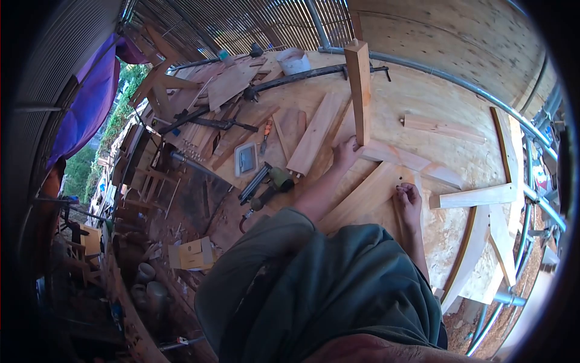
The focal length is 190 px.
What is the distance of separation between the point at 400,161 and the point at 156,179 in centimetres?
263.5

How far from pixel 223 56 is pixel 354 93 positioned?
1161mm

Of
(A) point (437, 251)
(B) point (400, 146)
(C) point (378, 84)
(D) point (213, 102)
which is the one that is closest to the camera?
(A) point (437, 251)

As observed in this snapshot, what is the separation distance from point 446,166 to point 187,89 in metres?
1.929

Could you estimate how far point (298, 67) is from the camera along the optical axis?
0.830m

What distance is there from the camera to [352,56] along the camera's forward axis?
0.294 m

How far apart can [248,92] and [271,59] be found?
1.434 feet

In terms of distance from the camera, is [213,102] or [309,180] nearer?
[309,180]

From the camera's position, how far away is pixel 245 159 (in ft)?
2.860

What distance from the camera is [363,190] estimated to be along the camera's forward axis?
0.581m

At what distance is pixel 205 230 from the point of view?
175.3 cm

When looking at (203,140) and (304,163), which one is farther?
(203,140)

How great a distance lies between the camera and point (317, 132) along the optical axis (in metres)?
0.715

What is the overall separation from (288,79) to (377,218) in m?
0.746

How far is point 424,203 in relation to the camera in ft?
1.678

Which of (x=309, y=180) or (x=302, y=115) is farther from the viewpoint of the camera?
(x=302, y=115)

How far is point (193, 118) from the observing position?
3.259 ft

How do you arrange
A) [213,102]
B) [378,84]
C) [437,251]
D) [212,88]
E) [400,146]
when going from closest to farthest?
1. [437,251]
2. [400,146]
3. [378,84]
4. [213,102]
5. [212,88]

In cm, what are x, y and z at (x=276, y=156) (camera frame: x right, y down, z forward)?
(-4.6, -7.8, 81.1)

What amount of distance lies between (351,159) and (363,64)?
1.109 ft

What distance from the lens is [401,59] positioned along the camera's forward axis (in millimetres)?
663

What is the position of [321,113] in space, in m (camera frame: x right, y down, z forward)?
(0.145, -0.254, 0.744)

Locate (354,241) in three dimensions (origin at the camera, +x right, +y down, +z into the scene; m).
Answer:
(0.107, 0.107, 0.267)
